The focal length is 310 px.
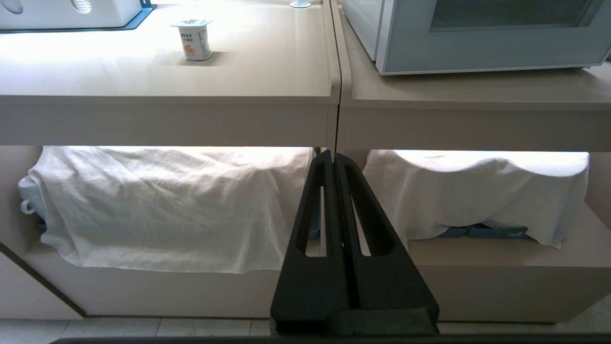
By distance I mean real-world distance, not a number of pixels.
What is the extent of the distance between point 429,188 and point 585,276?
0.549 meters

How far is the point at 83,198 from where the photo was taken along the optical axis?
0.810 m

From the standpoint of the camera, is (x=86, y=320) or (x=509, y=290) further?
(x=86, y=320)

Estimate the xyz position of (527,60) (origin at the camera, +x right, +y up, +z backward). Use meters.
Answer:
(0.361, 0.188, -0.504)

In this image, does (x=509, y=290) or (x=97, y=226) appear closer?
(x=97, y=226)

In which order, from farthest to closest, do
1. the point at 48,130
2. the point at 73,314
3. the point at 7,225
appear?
the point at 73,314
the point at 7,225
the point at 48,130

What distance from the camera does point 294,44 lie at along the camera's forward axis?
622 mm

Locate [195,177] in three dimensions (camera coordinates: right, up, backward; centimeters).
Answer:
(-28.5, -0.3, -79.9)

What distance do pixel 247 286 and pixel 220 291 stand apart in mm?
95

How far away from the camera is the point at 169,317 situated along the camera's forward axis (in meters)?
1.105

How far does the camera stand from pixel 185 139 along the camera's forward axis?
1.747ft

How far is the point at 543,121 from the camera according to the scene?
1.632ft

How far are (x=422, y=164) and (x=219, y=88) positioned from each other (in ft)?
1.634

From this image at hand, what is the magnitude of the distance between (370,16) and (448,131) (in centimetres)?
23.3

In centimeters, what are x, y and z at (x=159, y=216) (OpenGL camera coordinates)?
(-39.0, -10.8, -81.8)

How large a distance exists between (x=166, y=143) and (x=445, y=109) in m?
0.466

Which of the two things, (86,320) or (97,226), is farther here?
(86,320)

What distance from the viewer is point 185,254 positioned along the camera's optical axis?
2.737ft

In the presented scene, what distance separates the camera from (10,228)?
31.34 inches

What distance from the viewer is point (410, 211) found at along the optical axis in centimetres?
80.0

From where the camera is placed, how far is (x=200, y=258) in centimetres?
82.9

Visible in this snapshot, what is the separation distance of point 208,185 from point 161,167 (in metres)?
0.148

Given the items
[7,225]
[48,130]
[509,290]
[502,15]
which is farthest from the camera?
[509,290]
